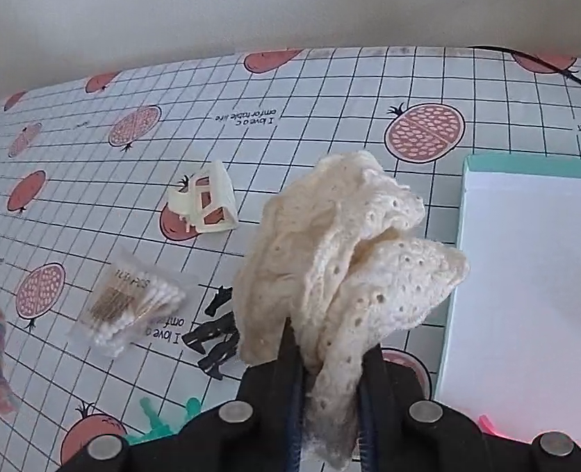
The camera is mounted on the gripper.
(1) What is the depth value of the tabletop seen at (525, 116)?
Solution: 301 mm
(2) Is it the case that the surface at (435, 413) is closer to the camera than the surface at (112, 341)?
Solution: yes
(3) Give me the range from the camera to the surface at (450, 397).
Solution: 212 mm
(4) camera to the surface at (224, 14) distance pls
Solution: 514 mm
(5) Which of these is closer to the viewer: the surface at (342, 251) or the surface at (483, 108)?
Solution: the surface at (342, 251)
(6) Find the distance between the surface at (461, 112) and the camera.
Solution: 325 mm
